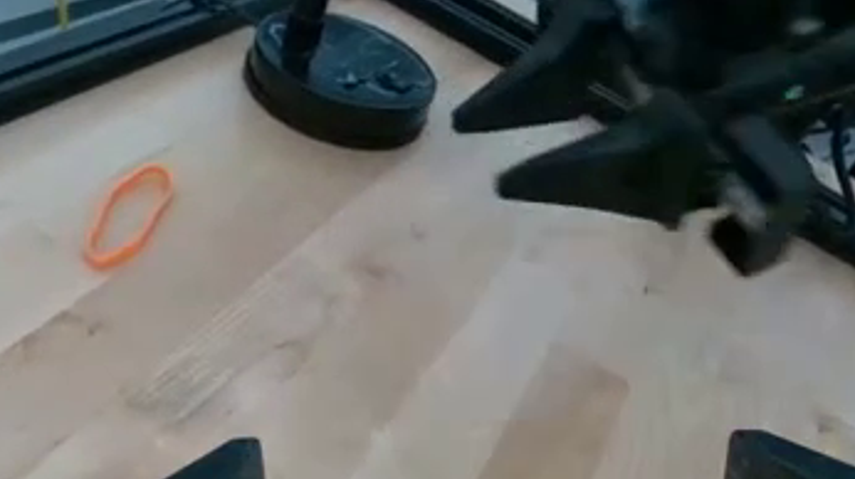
(1) How much space is there between your fingertips and the black stand at x=342, y=80? Report lengths in centimetres.
Solution: 43.8
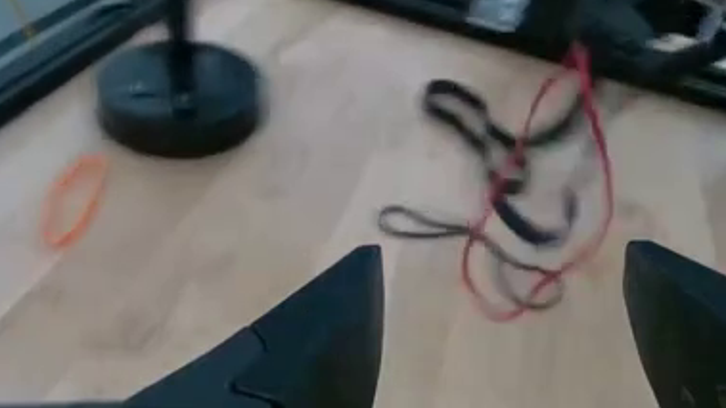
(2) How much space is there between your fingertips and the black stand at x=177, y=83? Report lengths in centimetres.
Solution: 43.2
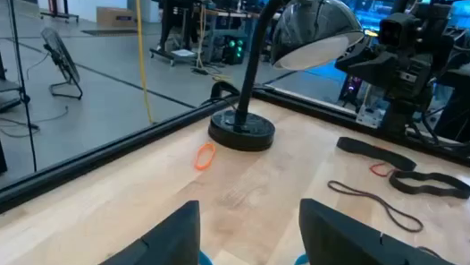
(3) How much space is there between your fingertips and the black lamp at x=319, y=29? Report lengths in centimetres.
Solution: 34.7
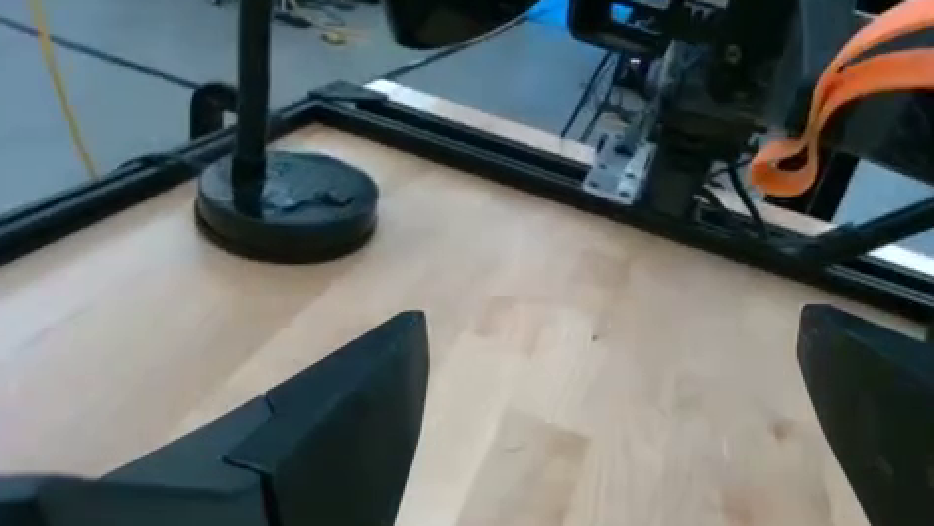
(4) How much space is there between your fingertips and the black lamp at x=288, y=201? Report lengths in centimetres.
Solution: 39.3
